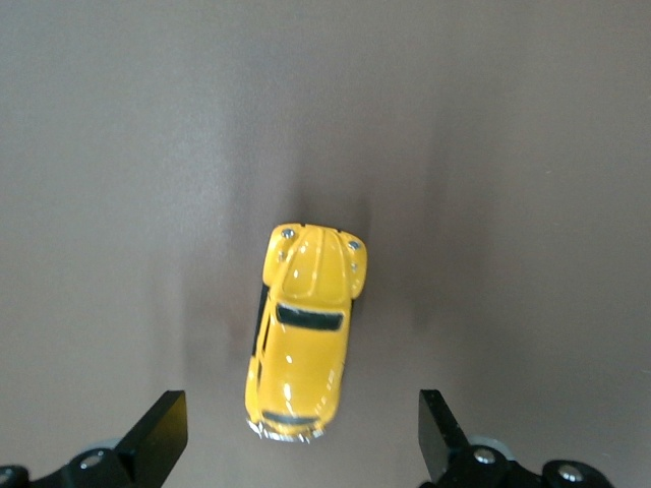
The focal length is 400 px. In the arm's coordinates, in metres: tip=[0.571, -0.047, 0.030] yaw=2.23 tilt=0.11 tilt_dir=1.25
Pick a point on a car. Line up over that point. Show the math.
Car: at (302, 333)
Spot straight below the gripper: (303, 386)
Error right in the picture ≈ 0.000 m
Error up in the picture ≈ 0.025 m
Picture right, in the arm's axes = (cos(yaw), sin(yaw)) = (cos(2.23), sin(2.23)) = (-0.612, 0.790)
Picture up, in the arm's axes = (-sin(yaw), cos(yaw)) = (-0.790, -0.612)
Move = error right * picture right + error up * picture up = 0.000 * (-0.612, 0.790) + 0.025 * (-0.790, -0.612) = (-0.020, -0.015) m
New position = tip + move = (0.571, -0.047) + (-0.020, -0.015) = (0.551, -0.062) m
Distance to move = sqrt((-0.020)^2 + (-0.015)^2) = 0.025 m
Lined up already (within 0.02 m)? 0.025 >= 0.02, so no
